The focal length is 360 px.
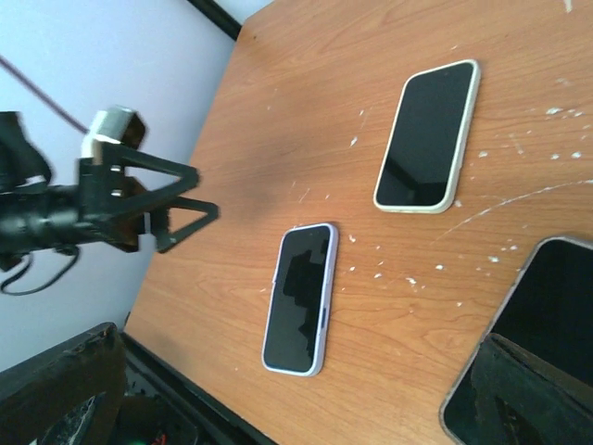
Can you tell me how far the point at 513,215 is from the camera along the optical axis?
0.874 ft

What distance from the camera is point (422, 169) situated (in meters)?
0.32

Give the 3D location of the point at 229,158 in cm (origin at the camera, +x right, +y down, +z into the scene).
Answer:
(-11.3, -10.6, 61.6)

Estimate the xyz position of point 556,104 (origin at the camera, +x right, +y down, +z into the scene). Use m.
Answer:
(0.200, -0.089, 0.275)

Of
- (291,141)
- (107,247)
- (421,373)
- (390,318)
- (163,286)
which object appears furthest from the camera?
(107,247)

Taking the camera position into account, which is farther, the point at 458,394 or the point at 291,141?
the point at 291,141

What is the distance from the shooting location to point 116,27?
70.4 cm

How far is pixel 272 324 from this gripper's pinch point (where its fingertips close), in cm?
29.9

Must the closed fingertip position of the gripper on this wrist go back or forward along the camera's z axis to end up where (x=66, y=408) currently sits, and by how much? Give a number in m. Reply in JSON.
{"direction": "back", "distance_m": 0.023}

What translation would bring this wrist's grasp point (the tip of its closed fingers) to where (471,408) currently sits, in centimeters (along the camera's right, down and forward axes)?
(11.2, 8.9, 13.7)

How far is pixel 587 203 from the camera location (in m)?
0.24

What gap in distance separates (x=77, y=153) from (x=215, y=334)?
1.479 feet

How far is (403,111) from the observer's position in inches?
14.38

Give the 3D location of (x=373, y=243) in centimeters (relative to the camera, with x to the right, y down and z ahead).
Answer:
(7.4, 2.1, 34.5)

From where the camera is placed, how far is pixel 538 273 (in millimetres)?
233

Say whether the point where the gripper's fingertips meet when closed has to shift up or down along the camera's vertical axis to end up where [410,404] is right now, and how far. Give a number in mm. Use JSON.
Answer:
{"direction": "down", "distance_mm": 104}

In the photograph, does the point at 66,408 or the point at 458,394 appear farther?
the point at 458,394

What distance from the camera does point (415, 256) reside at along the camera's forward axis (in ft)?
1.02

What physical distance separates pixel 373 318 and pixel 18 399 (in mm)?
285

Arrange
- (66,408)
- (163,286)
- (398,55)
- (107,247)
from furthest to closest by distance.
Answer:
(107,247) > (163,286) > (398,55) > (66,408)

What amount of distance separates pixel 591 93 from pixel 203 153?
0.59 meters

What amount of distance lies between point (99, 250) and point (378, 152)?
0.57 m

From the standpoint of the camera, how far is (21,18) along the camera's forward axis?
1.981 feet

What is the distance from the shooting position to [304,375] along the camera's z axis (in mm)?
334

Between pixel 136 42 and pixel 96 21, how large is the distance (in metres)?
0.07

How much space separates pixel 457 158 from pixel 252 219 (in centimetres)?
28.2

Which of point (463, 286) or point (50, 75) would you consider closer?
point (463, 286)
